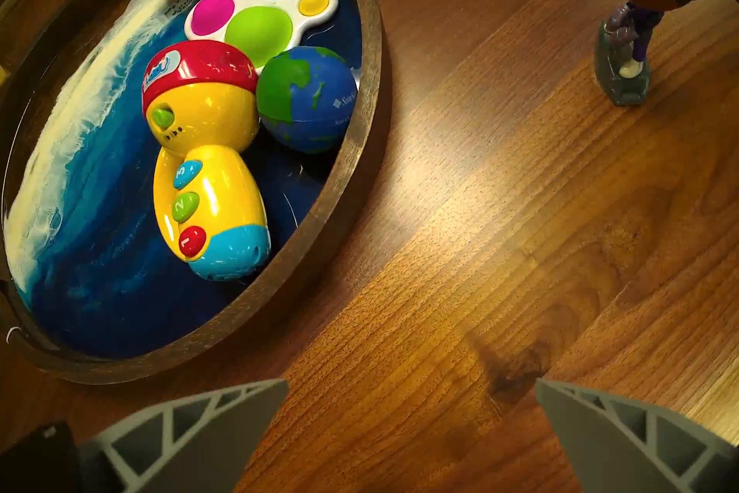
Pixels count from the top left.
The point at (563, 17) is 0.0 inches above the table.
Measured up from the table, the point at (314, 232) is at 1.8 inches.
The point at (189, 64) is 3.5 inches above the table.
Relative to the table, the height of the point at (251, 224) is 2.0 inches.
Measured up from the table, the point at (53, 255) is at 0.6 inches.
